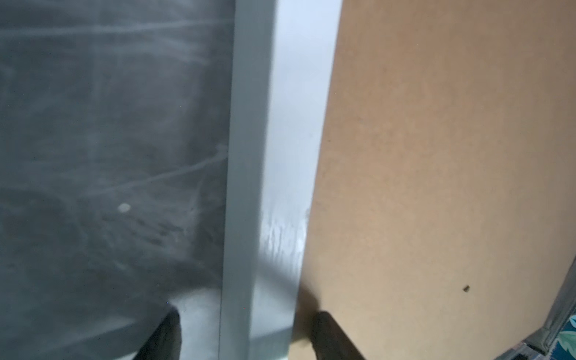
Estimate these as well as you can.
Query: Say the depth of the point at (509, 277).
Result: It's about 185 millimeters away.
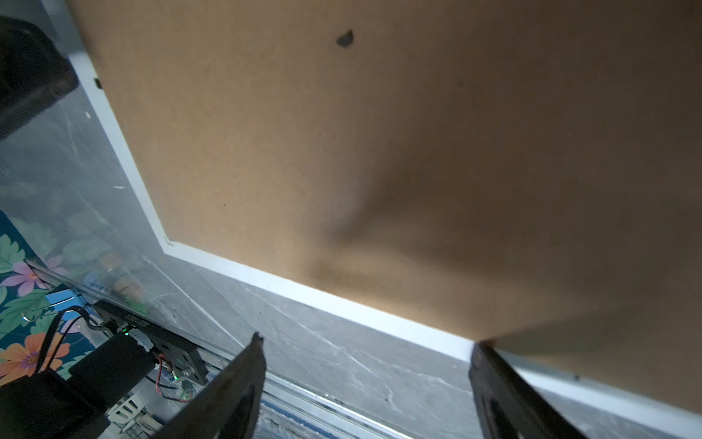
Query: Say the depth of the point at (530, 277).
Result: It's about 74 millimeters away.
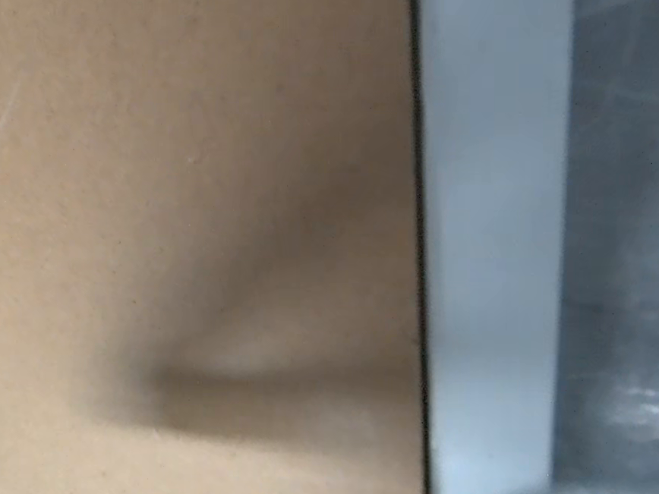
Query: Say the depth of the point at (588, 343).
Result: It's about 109 millimeters away.
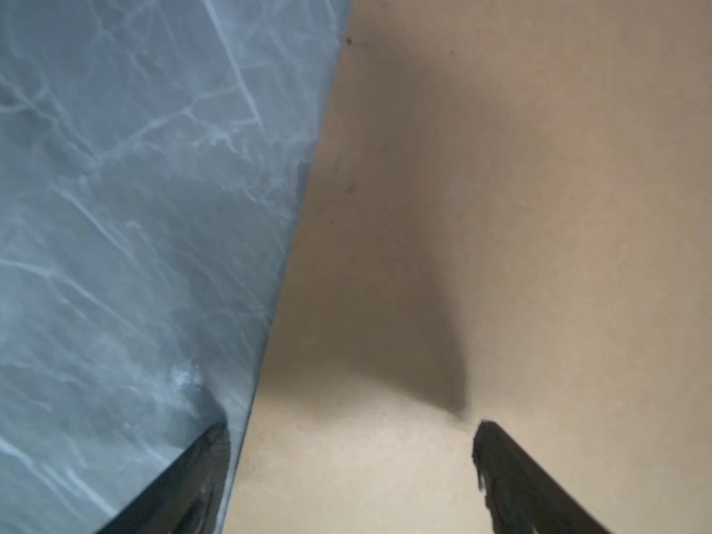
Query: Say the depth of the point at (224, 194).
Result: It's about 84 millimeters away.
